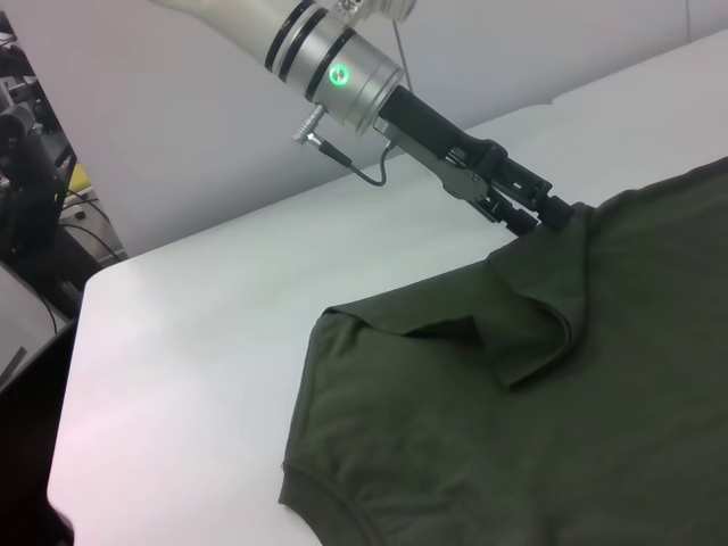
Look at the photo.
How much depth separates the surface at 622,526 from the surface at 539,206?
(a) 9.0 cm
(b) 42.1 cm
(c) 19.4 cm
c
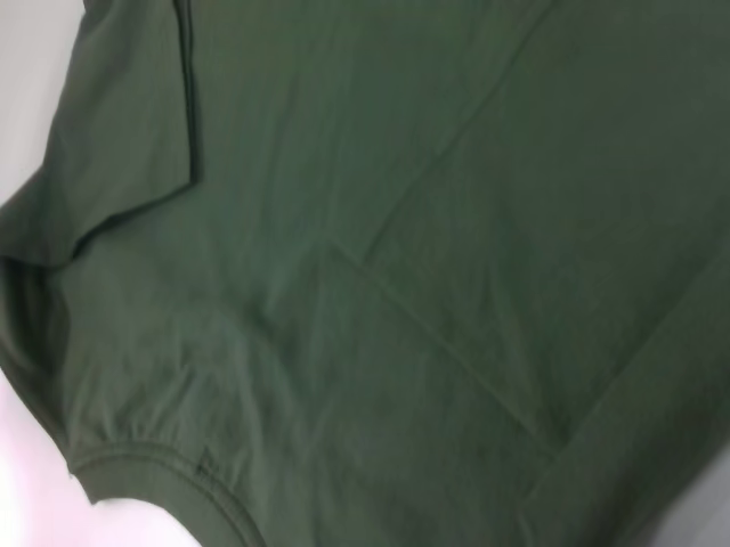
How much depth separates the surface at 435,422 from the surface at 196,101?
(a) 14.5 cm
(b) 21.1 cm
a
